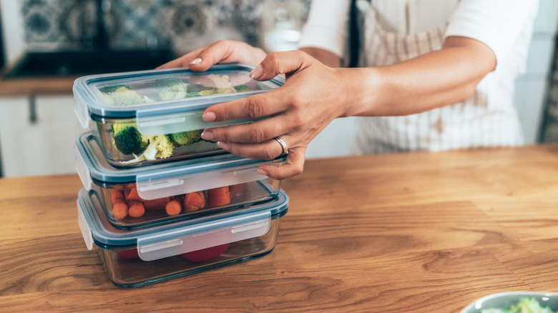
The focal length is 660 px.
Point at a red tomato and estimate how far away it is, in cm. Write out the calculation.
Position in the image: (205, 254)
Edges: (184, 257), (228, 246)
Size in the image = sqrt((228 - 184)**2 + (257 - 246)**2) = 45 px
Physical size ~ 4.9 cm
Distance from the camera = focal length * physical size / size in the image = 660 * 4.9 / 45 = 71.9 cm
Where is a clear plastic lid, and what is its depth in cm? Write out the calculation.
Position in the image: (164, 96)
Edges: (74, 103), (282, 84)
Size in the image = sqrt((282 - 74)**2 + (103 - 84)**2) = 209 px
Physical size ~ 21.0 cm
Distance from the camera = focal length * physical size / size in the image = 660 * 21.0 / 209 = 66.3 cm
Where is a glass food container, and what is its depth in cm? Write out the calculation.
Position in the image: (179, 240)
Edges: (87, 247), (277, 233)
Size in the image = sqrt((277 - 87)**2 + (247 - 233)**2) = 191 px
Physical size ~ 19.8 cm
Distance from the camera = focal length * physical size / size in the image = 660 * 19.8 / 191 = 68.4 cm
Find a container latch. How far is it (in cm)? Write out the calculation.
Position in the image: (203, 235)
Edges: (137, 251), (270, 221)
Size in the image = sqrt((270 - 137)**2 + (251 - 221)**2) = 136 px
Physical size ~ 14.0 cm
Distance from the camera = focal length * physical size / size in the image = 660 * 14.0 / 136 = 67.9 cm
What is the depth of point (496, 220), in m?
0.823
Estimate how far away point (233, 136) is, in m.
0.647
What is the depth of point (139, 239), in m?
0.648
